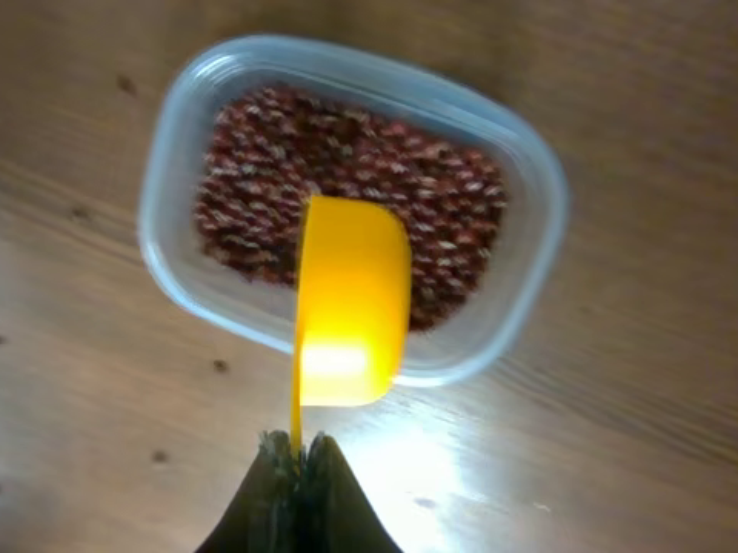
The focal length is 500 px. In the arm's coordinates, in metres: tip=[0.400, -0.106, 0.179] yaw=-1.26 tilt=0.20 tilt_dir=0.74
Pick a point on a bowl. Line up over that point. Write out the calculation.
Bowl: pixel (348, 76)
Where the gripper would land: (338, 255)
Gap right in the image ≈ 0.005 m
Gap up in the image ≈ 0.084 m
Image right, in the arm's axes = (cos(yaw), sin(yaw)) = (cos(-1.26), sin(-1.26)) = (0.306, -0.952)
Image up, in the arm's axes = (-sin(yaw), cos(yaw)) = (0.952, 0.306)
Move = gap right × image right + gap up × image up = 0.005 × (0.306, -0.952) + 0.084 × (0.952, 0.306) = (0.081, 0.021) m
New position = tip + move = (0.400, -0.106) + (0.081, 0.021) = (0.481, -0.085) m
Distance to move = √(0.081² + 0.021²) = 0.084 m
Lined up before moving (within 0.02 m)? 0.084 ≥ 0.02, so no
